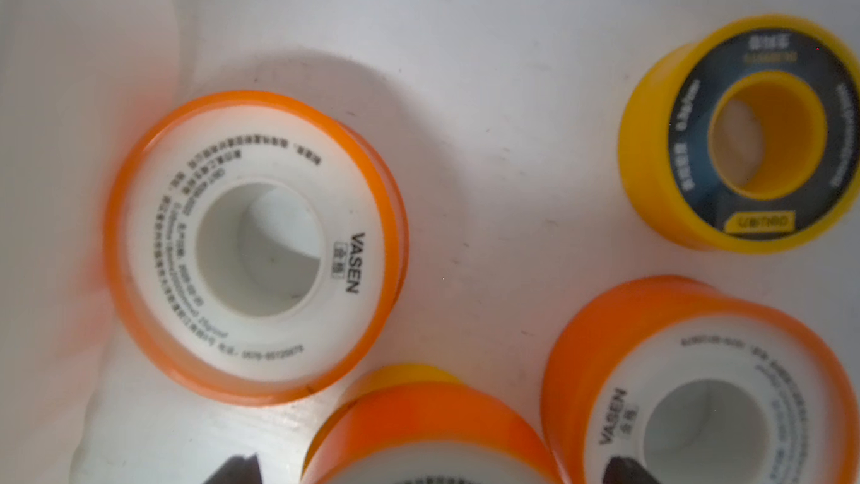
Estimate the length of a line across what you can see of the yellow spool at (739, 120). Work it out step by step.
True size ~ 5.4 cm
Opposite edges: (702, 40), (798, 244)
Size in the image = sqrt((798 - 702)**2 + (244 - 40)**2) = 225 px
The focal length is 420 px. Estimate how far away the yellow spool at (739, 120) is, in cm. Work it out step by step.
Distance = focal length * true size / size in the image = 420 * 5.4 / 225 = 10.1 cm
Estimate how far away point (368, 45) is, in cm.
12.0
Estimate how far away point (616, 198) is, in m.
0.124
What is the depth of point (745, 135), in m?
0.119
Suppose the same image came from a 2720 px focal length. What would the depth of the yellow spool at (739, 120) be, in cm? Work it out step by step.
Distance = focal length * true size / size in the image = 2720 * 5.4 / 225 = 65.3 cm
